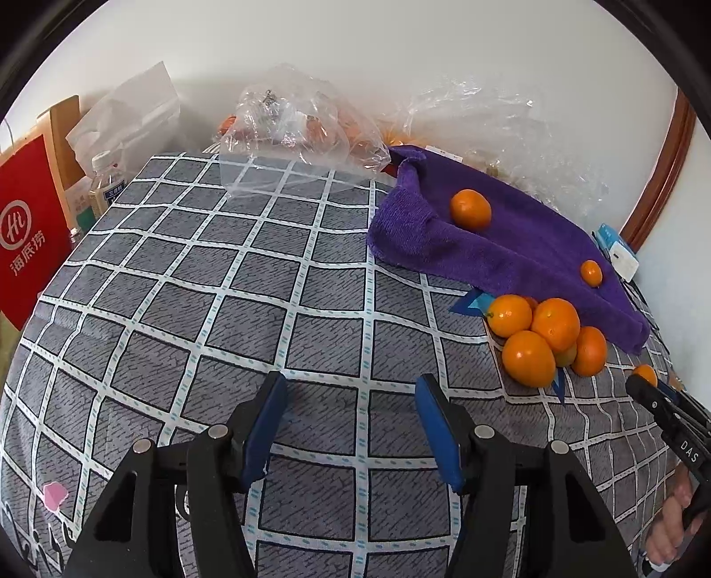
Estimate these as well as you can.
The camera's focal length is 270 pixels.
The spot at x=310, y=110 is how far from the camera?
Estimated at 256 mm.
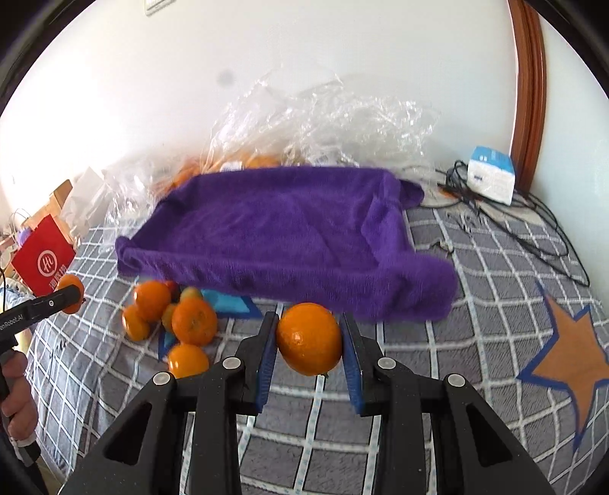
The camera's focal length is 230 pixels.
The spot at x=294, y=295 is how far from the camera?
Estimated at 195 mm.
